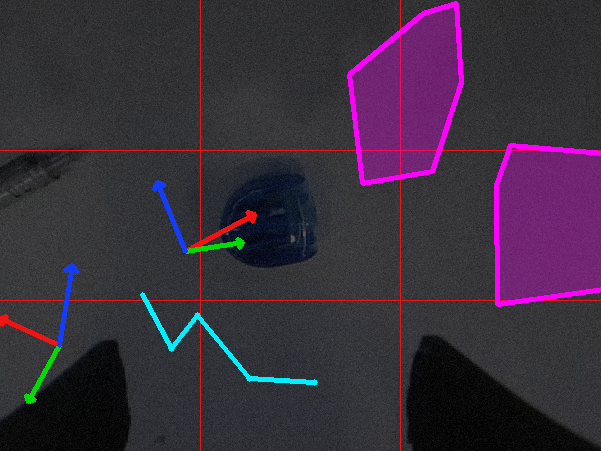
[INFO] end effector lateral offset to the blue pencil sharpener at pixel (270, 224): Right by 0.4 cm.
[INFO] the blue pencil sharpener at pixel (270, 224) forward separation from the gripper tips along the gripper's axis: 10.5 cm.
